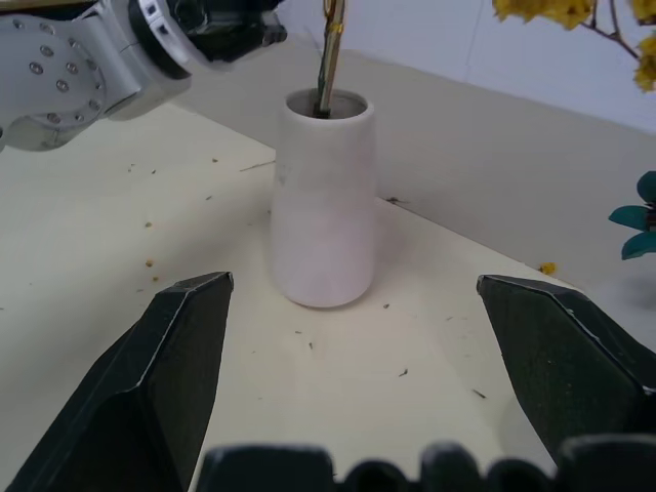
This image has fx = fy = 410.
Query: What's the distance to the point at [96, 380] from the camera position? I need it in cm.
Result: About 5.9 centimeters
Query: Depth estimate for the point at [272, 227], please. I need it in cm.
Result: About 28.4 centimeters
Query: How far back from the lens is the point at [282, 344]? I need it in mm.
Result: About 277 millimeters
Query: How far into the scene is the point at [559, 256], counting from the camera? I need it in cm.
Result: About 36.3 centimeters
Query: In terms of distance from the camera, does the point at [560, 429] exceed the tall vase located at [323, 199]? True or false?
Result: False
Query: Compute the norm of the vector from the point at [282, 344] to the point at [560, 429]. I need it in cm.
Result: About 22.0 centimeters
